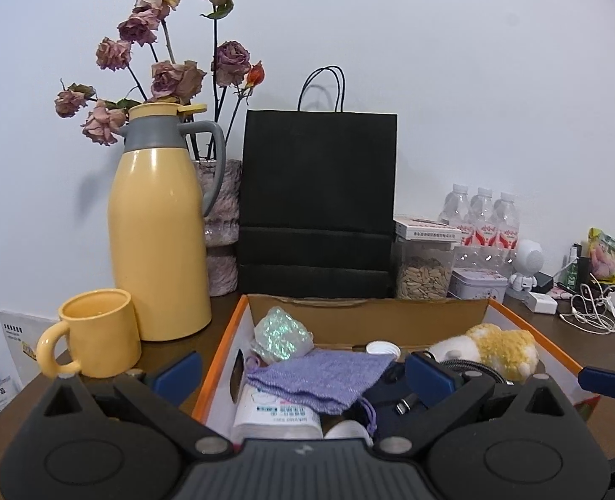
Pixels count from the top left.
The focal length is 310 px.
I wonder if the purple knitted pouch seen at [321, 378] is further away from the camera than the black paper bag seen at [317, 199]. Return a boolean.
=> False
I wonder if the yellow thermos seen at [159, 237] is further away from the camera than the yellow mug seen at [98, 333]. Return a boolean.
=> True
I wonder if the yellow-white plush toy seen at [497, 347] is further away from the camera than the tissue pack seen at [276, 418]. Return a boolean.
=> True
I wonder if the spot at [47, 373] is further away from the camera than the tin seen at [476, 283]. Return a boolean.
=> False
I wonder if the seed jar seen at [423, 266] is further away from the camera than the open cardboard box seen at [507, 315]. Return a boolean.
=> True
